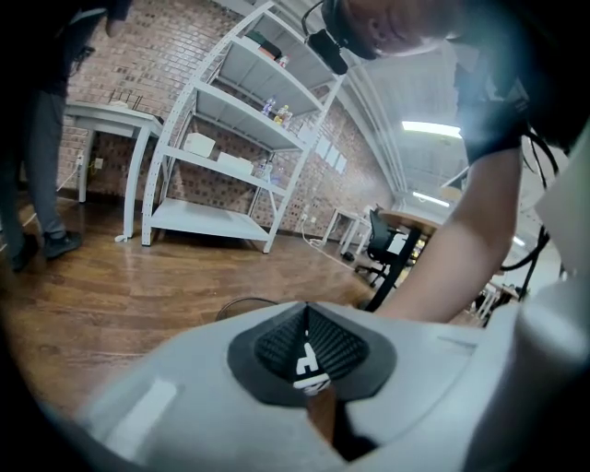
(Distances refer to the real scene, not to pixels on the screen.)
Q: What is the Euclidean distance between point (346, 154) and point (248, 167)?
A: 199.0 cm
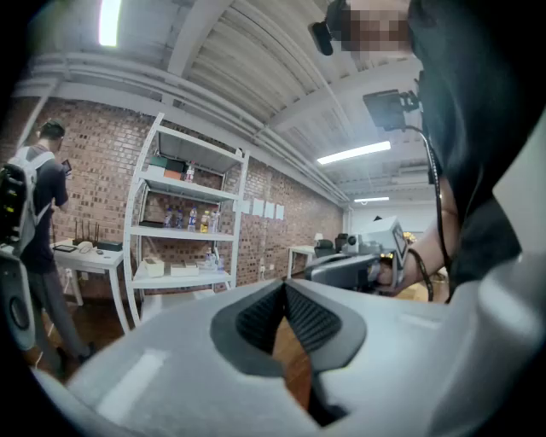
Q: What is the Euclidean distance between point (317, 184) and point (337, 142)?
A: 154.6 cm
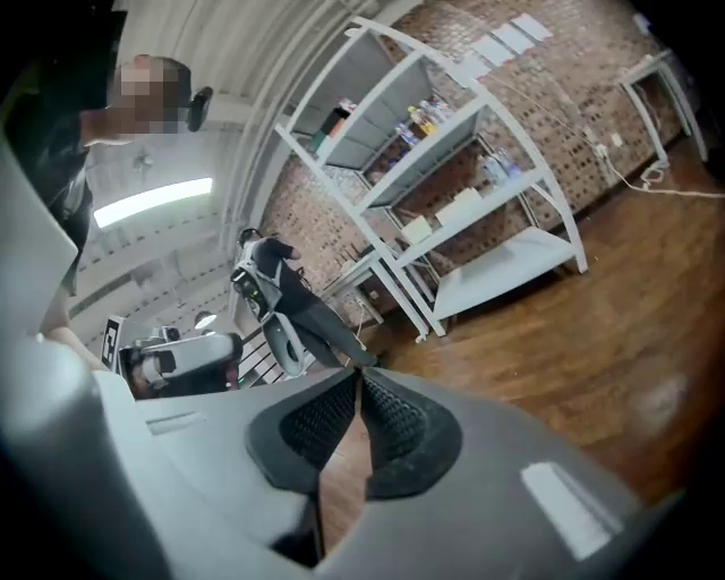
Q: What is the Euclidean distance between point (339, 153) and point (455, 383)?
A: 149.6 cm
